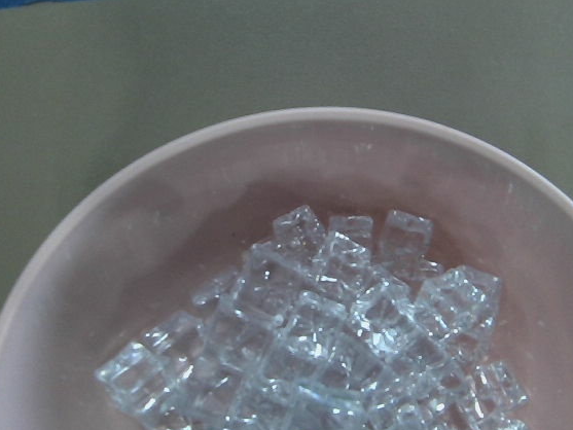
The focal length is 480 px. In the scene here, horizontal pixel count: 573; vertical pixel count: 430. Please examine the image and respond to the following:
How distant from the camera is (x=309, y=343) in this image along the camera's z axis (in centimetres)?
18.1

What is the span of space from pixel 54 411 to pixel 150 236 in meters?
0.07

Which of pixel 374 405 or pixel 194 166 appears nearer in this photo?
pixel 194 166

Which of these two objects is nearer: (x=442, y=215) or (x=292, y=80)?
(x=442, y=215)

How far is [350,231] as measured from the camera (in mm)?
200

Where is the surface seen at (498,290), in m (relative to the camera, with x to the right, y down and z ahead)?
(0.084, 0.030, 0.186)

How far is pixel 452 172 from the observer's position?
0.477ft

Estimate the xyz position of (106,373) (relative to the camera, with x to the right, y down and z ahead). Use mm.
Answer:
(-70, 62, 188)

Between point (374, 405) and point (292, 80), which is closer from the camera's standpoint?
point (374, 405)

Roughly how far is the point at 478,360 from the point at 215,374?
10.6cm

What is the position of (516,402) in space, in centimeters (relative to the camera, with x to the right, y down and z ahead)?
(9.2, 7.5, 18.8)

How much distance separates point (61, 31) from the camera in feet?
0.75

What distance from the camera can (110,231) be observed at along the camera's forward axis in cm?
14.9

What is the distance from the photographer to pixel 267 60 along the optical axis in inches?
8.85

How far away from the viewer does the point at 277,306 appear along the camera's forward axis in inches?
7.41

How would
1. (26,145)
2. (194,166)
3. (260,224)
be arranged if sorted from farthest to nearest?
(26,145) → (260,224) → (194,166)

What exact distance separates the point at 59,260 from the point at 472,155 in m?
0.12

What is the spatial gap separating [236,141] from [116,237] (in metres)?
0.05

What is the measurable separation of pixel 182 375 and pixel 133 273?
0.05 m

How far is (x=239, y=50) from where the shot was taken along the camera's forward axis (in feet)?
0.74

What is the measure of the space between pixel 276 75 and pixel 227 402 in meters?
0.14

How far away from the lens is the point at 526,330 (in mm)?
184

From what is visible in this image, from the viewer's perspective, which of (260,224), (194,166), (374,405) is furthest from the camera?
(260,224)
